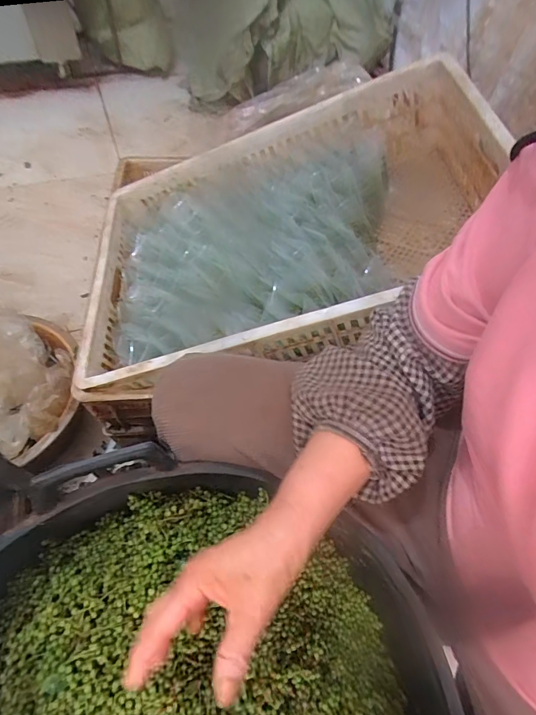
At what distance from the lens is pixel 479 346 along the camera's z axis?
0.253m

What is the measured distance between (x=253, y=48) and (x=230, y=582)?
1597 millimetres

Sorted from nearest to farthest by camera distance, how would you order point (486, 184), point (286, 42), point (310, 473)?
point (310, 473), point (486, 184), point (286, 42)

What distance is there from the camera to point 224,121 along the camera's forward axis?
1.286 m

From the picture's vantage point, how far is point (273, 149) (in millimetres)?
716

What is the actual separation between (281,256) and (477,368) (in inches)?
15.23

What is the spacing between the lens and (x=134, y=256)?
717 millimetres

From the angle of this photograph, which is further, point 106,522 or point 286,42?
point 286,42

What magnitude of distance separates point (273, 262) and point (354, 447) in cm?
35.9

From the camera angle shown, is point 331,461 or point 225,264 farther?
point 225,264

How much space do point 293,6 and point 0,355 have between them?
1.416 meters

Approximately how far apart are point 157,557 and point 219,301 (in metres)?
0.372

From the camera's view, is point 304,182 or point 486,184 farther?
point 304,182

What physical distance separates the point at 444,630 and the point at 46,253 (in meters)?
1.213

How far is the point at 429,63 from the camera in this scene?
63.1cm

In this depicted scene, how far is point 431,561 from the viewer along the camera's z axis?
0.352 m

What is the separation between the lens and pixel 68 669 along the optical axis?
0.998 ft

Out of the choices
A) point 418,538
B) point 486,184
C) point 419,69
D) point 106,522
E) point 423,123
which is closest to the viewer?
point 418,538

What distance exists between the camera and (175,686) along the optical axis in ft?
1.043

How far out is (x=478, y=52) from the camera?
3.243 feet

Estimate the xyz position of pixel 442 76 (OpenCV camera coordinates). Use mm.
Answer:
(295, -475, 650)

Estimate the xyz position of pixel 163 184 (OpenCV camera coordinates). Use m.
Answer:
(-0.208, -0.345, 0.765)

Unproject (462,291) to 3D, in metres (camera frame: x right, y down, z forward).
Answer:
(0.137, -0.047, 0.271)
